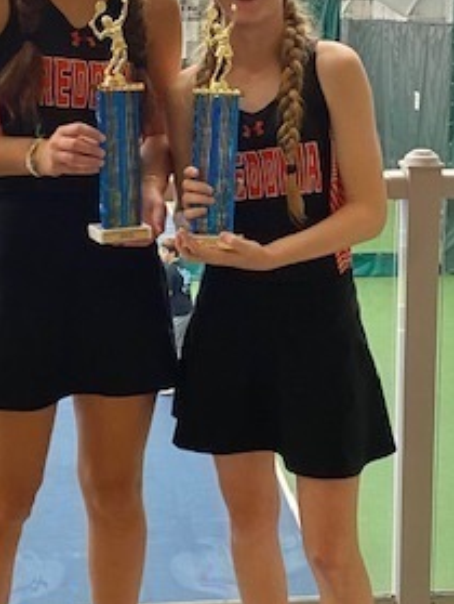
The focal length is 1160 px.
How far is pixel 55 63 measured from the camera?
161cm

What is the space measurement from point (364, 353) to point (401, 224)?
1.40 feet

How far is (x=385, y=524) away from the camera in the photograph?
2457 millimetres

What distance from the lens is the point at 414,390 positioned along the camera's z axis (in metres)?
2.17

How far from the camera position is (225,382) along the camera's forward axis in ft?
5.66

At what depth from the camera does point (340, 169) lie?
1.66m

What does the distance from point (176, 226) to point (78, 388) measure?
0.29 meters

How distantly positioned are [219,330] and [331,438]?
0.23 meters

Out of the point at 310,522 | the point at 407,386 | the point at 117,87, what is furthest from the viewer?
the point at 407,386

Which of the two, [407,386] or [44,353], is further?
[407,386]

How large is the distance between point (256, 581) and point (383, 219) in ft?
1.99

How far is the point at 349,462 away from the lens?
1.73m

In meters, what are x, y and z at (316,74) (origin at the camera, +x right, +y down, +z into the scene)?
(0.13, -0.32, 1.64)

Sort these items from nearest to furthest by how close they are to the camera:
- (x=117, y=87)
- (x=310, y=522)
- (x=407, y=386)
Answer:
(x=117, y=87)
(x=310, y=522)
(x=407, y=386)

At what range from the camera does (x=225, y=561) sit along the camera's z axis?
463 cm

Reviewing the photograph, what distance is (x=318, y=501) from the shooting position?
5.79 ft

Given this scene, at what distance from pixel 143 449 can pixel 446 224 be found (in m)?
0.73

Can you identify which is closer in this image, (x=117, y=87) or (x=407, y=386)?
(x=117, y=87)

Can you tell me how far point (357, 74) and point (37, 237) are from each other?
51 cm

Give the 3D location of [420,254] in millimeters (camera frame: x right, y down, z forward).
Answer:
(350, -87, 2108)

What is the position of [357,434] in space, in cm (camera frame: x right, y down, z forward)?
(19, 19, 174)

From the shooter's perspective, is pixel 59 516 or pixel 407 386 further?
pixel 59 516

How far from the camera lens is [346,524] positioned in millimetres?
1778
